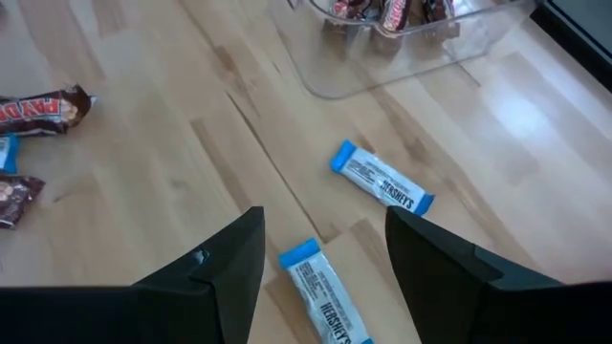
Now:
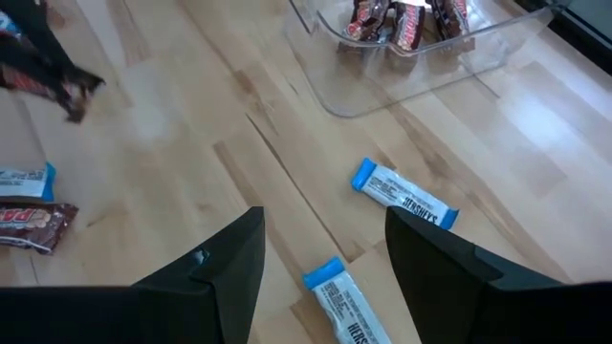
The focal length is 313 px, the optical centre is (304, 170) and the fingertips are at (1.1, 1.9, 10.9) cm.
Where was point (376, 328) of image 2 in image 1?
[349, 308]
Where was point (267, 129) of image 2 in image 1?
[247, 108]
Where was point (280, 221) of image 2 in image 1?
[258, 200]
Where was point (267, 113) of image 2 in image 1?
[248, 92]
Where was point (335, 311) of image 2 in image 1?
[308, 291]
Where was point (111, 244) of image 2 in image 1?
[79, 220]
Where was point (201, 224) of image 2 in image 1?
[174, 201]
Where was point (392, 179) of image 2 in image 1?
[371, 162]
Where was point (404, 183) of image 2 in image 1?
[382, 167]
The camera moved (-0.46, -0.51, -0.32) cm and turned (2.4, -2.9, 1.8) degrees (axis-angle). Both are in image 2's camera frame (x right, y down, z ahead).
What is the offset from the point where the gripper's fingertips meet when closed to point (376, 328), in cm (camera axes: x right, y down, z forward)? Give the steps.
In image 1: (349, 308)
Lens distortion: small
Corrected for the turn = (349, 308) rotated by (-2.4, 2.9, -1.8) degrees = (371, 324)
Shift in x = 371 - 376 = -5 px, too small to triangulate
Depth by eye ≈ 22.2 cm
Right of the camera ≈ 5.2 cm
Down from the camera ≈ 11.4 cm
Offset = (right, down, depth) - fingertips = (5.2, 11.4, 22.2) - (1.1, 1.9, 10.9) = (4.1, 9.5, 11.3) cm
Between the fingers? no
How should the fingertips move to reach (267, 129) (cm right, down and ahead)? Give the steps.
In image 1: (247, 108)
Lens distortion: small
Corrected for the turn = (247, 108) rotated by (-2.4, 2.9, -1.8) degrees = (262, 124)
Shift in x = 262 - 267 = -5 px, too small to triangulate
Depth by eye ≈ 29.7 cm
Right of the camera = (x - centre x) × depth / focal length = (267 - 304) × 29.7 / 313 = -3.5 cm
Down from the camera = (y - centre y) × depth / focal length = (129 - 170) × 29.7 / 313 = -3.9 cm
Offset = (right, down, depth) - fingertips = (-3.5, -3.9, 29.7) - (1.1, 1.9, 10.9) = (-4.6, -5.8, 18.8) cm
Between the fingers? no
